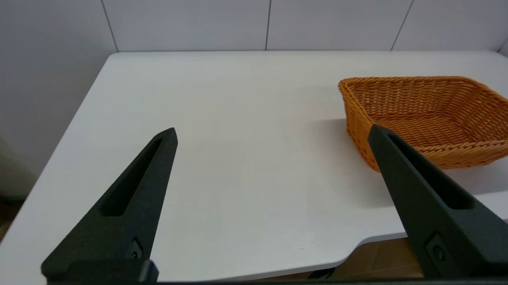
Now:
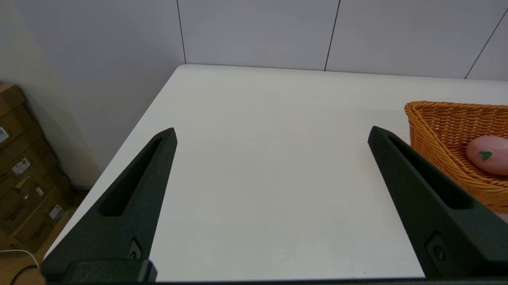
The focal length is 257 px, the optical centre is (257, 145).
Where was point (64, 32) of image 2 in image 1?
out of view
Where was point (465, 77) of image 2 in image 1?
[391, 49]
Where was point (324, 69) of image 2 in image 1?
[265, 48]
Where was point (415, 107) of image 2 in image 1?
[347, 84]
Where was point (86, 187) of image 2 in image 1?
[19, 198]
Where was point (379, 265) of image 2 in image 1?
[325, 232]
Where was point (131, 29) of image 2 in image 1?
[42, 14]
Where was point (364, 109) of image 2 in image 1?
[305, 87]
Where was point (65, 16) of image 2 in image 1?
out of view
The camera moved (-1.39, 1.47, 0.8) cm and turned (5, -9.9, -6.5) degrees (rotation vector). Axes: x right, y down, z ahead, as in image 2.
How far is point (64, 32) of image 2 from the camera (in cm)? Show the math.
In image 1: out of view, so can't triangulate
Estimated depth ≈ 63.8 cm
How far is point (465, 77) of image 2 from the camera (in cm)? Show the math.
In image 1: (391, 49)
Lens distortion: small
With the camera's turn undone = (391, 49) rotated by (-5, 9.9, 6.5) degrees = (459, 84)
Shift in y = 84 - 77 = 7 px, too small to triangulate
Estimated depth ≈ 69.5 cm
